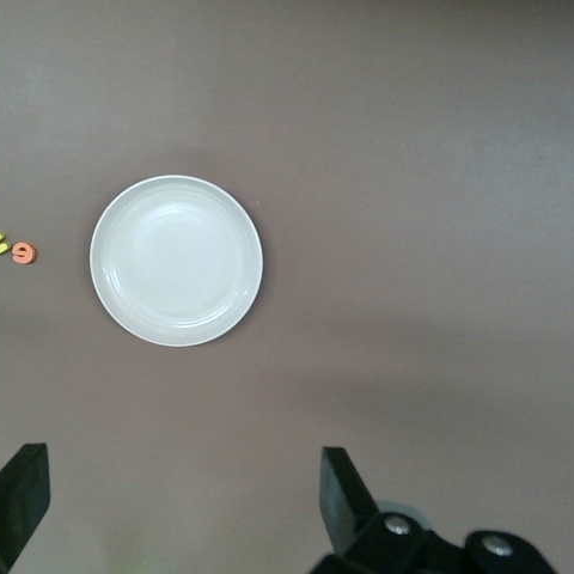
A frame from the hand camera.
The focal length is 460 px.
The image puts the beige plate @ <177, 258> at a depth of 22 in.
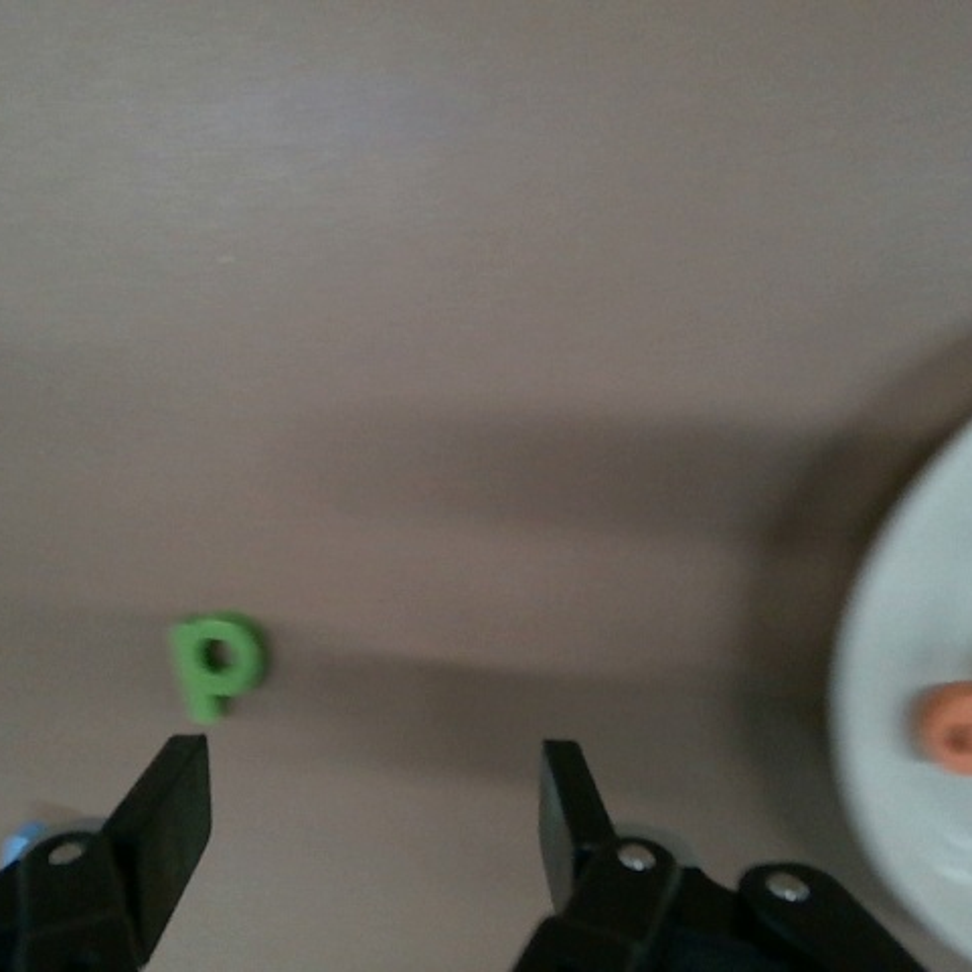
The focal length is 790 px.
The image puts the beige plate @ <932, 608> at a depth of 8 in.
